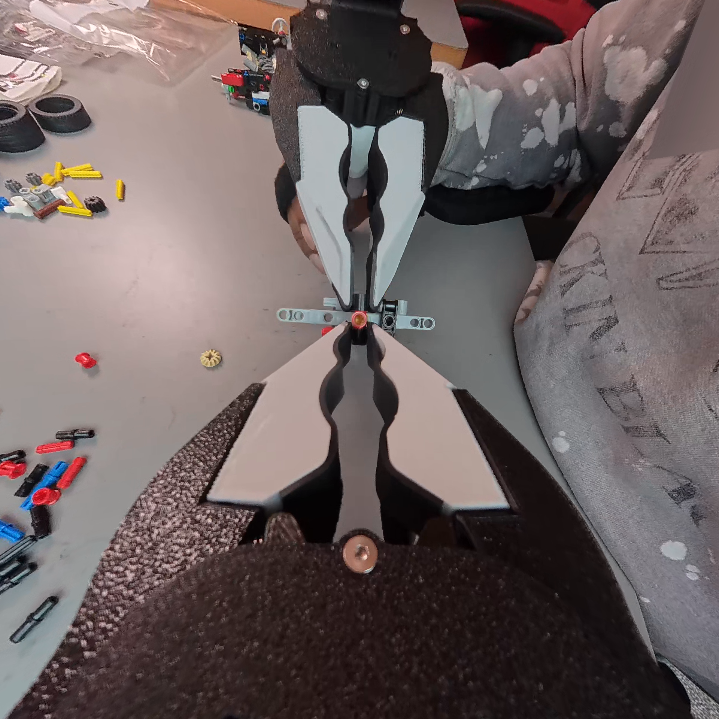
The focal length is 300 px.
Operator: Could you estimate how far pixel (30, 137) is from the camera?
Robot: Approximately 27.0 cm.
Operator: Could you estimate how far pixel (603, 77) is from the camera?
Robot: Approximately 24.5 cm.
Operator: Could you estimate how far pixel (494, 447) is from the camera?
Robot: Approximately 7.6 cm.
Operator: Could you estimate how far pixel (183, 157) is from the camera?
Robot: Approximately 30.3 cm.
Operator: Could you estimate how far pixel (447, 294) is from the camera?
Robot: Approximately 26.7 cm.
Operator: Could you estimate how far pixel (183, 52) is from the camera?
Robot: Approximately 38.5 cm.
